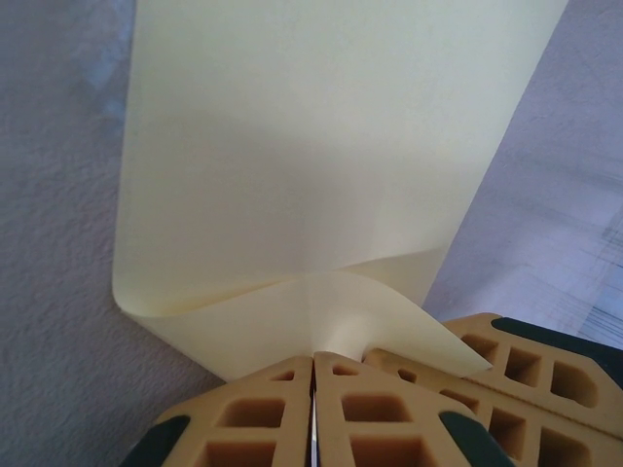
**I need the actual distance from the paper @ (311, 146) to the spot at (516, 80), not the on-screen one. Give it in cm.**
About 7.8cm

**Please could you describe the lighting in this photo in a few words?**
Dim and uneven, with soft shadows.

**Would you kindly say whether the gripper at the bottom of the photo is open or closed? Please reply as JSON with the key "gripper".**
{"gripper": "closed"}

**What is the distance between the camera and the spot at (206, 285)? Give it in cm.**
About 6.8cm

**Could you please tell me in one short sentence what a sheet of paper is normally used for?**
A sheet of paper is normally used for writing, drawing or printing on.

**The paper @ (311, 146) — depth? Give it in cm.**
About 7.1cm

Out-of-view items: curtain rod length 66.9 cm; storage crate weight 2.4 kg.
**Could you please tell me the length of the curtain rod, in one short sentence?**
The curtain rod is 66.9 cm long.

